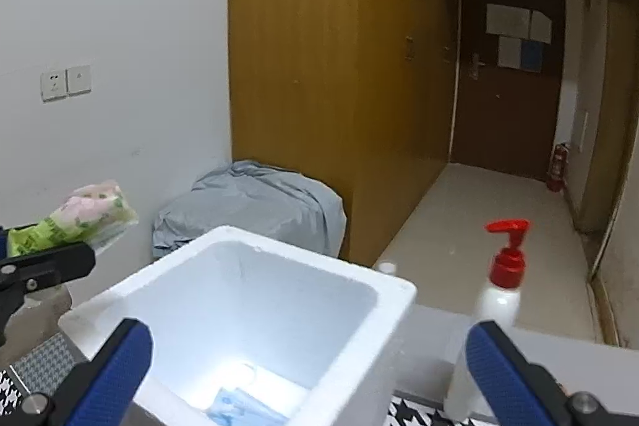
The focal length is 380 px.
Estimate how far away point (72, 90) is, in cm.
93.5
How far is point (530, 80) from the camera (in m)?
2.940
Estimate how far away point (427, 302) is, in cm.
166.8
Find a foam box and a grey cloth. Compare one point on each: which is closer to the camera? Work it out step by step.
Foam box: at (292, 326), depth ≈ 30.8 cm
Grey cloth: at (288, 206), depth ≈ 133.3 cm
Comparison: 30.8 < 133.3
Closer to the camera: foam box
